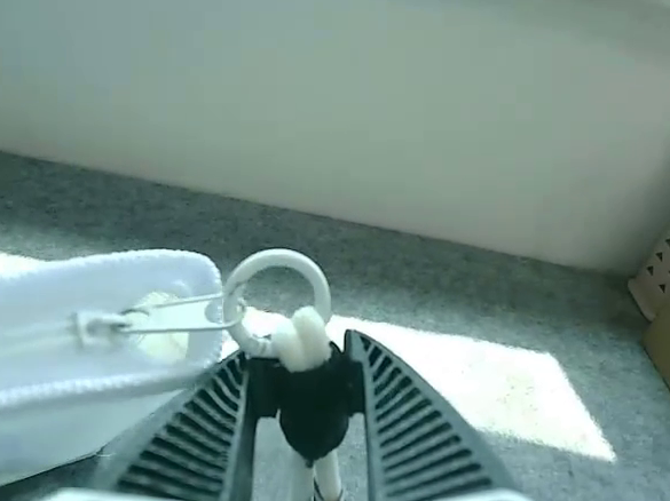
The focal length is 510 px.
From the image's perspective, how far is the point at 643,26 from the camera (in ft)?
1.25

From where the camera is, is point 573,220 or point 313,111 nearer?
point 313,111

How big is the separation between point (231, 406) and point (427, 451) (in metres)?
0.04

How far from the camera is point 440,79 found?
41.2 centimetres

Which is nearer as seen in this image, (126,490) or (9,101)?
(126,490)

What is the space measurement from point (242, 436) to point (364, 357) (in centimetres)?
3.3

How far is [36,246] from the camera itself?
0.39m

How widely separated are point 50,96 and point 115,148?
62mm

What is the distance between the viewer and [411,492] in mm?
79

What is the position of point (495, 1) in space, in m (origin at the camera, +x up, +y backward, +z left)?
(0.182, -0.376, -0.117)

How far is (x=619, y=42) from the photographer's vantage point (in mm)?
390

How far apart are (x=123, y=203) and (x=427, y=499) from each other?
1.421 ft

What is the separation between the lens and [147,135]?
0.46 meters

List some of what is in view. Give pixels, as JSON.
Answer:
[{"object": "metal zip slider", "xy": [87, 324]}, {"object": "round white ring", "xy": [277, 281]}, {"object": "pouch", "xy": [58, 354]}]

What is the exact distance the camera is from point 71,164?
0.47 m

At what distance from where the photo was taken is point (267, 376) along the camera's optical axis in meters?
0.12

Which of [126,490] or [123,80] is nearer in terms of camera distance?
[126,490]

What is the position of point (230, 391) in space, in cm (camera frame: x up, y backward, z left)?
(-2.9, -10.6, 2.1)
